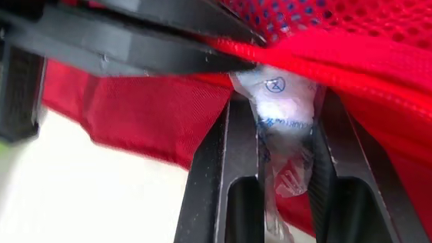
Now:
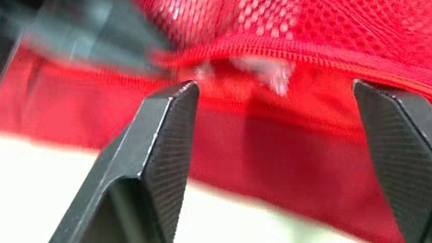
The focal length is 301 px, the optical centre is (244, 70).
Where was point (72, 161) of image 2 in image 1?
[144, 206]
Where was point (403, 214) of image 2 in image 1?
on the gripper
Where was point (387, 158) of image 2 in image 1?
on the gripper
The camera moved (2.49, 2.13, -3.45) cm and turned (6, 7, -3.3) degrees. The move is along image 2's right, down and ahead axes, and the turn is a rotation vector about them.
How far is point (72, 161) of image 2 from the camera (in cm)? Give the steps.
In image 1: (144, 206)
Lens distortion: small
With the camera's turn undone = (144, 206) rotated by (-6, -7, 3.3) degrees = (84, 247)
Disparity in y = 247 - 161 = 86 px
Pixels from centre = 247 - 70 = 177 px
Depth = (focal length * move down - pixels from centre * move ahead) / disparity = (301 * 2.13 - 177 * (-3.45)) / 86 = (641.13 - (-610.65)) / 86 = 1251.78 / 86 = 14.6 cm
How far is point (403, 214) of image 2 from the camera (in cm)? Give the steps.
In image 1: it moves with the camera, so can't triangulate
Depth by eye ~ 7.1 cm
